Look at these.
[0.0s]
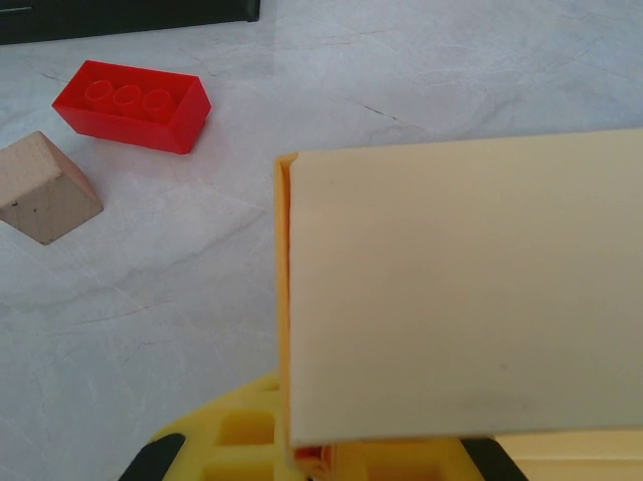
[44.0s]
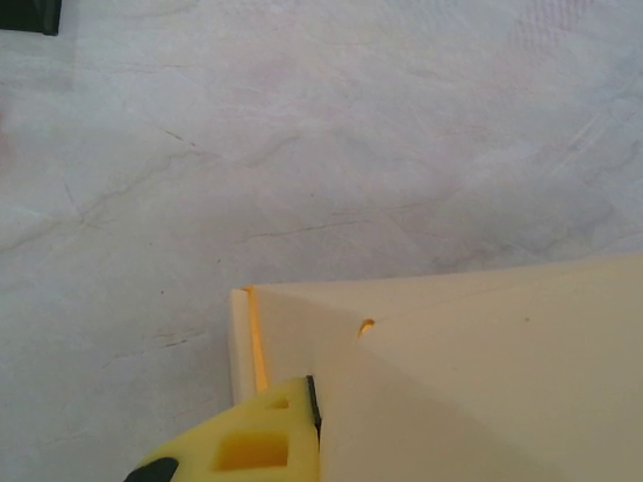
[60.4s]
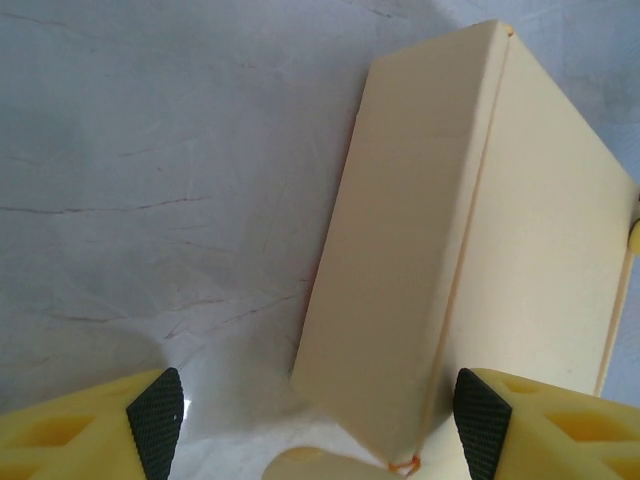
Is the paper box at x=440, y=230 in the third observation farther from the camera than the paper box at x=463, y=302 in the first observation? Yes.
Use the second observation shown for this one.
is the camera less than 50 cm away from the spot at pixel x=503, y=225 Yes.
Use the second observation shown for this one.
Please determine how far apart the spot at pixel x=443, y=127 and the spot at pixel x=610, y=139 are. 14.9 cm.
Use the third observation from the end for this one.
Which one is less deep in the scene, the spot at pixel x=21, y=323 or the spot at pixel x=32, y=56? The spot at pixel x=21, y=323.
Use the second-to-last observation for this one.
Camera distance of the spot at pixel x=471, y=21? 39.9 cm.
